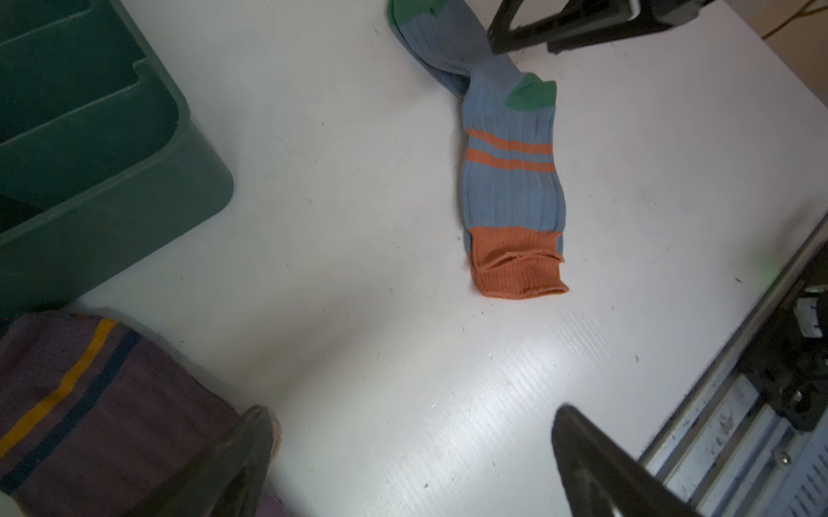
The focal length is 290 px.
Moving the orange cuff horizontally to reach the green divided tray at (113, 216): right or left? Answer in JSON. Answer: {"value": "left"}
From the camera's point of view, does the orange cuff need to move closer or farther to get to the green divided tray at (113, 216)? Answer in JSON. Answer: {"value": "closer"}
